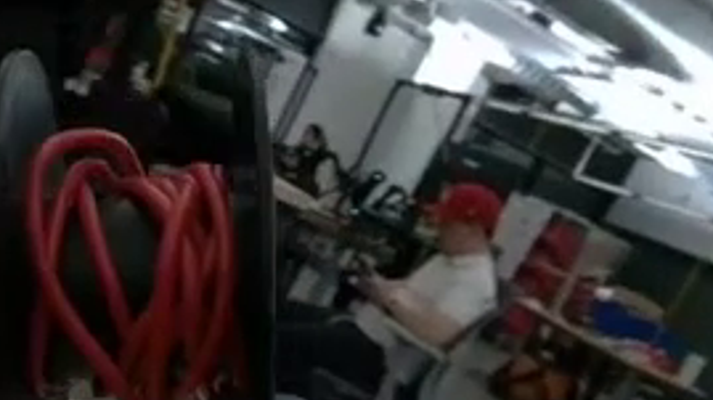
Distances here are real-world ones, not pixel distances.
- measured distance point (327, 88) to point (579, 279): 1.96 m.
- point (677, 356) depth (from camera): 5.42 m.
- distance from camera to point (327, 88): 5.55 m.
- point (674, 226) camera range: 5.65 m.
- lens-to-point (685, 207) distance: 5.65 m.
